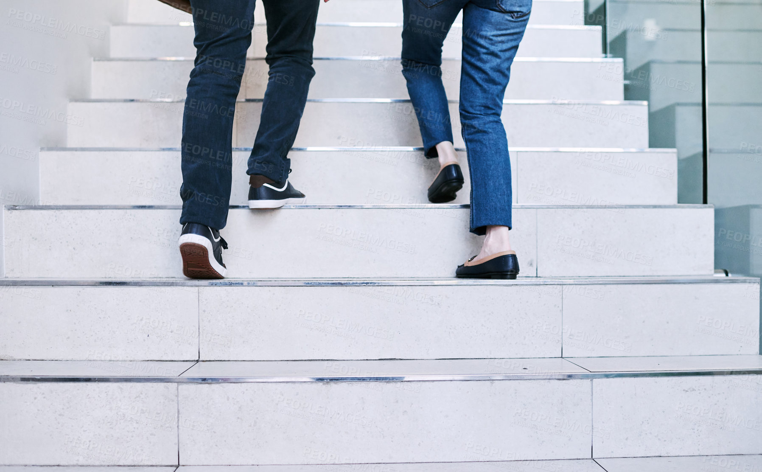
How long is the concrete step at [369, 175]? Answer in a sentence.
The estimate for the length of the concrete step at [369, 175] is 1.91 m.

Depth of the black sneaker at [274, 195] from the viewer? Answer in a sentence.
Along the camera's viewing axis, the black sneaker at [274, 195] is 1.58 m out.

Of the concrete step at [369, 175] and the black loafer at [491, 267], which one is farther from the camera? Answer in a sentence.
Comparing the black loafer at [491, 267] with the concrete step at [369, 175], the object at greater depth is the concrete step.

